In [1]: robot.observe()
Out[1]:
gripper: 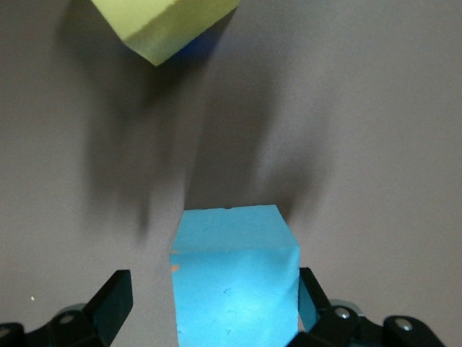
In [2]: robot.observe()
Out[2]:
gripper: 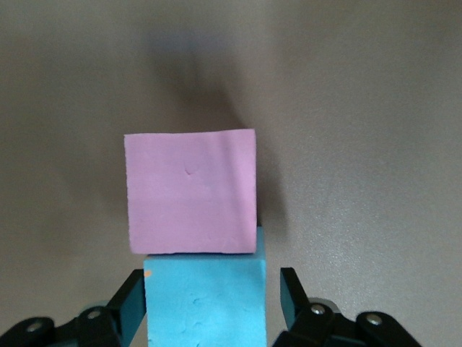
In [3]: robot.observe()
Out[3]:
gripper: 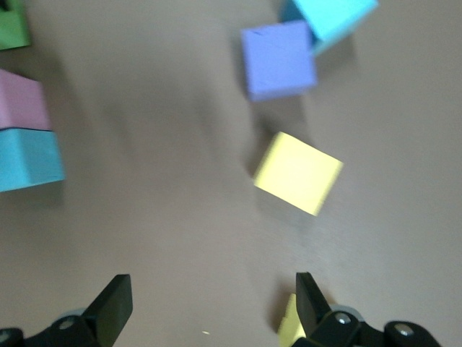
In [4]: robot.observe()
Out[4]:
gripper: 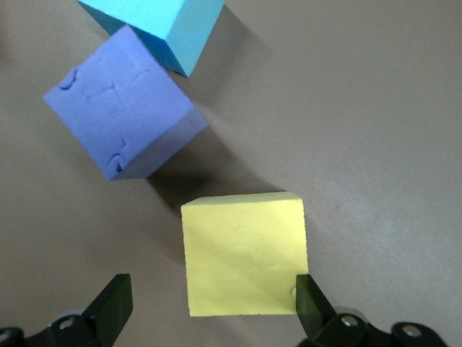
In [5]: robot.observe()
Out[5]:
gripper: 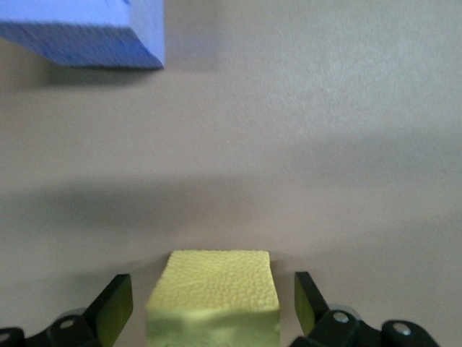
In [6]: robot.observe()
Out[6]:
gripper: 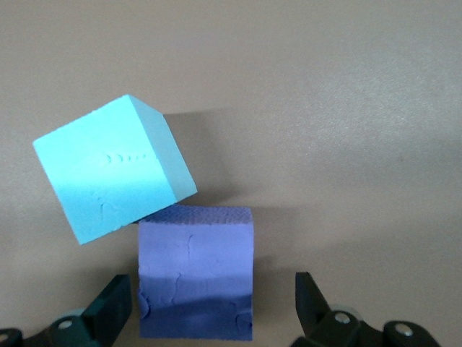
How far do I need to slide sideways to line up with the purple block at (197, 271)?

8 mm left

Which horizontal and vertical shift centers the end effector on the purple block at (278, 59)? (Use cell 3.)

55 mm right; 156 mm up

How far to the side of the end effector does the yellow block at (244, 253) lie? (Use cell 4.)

17 mm right

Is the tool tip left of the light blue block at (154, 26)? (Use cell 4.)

no

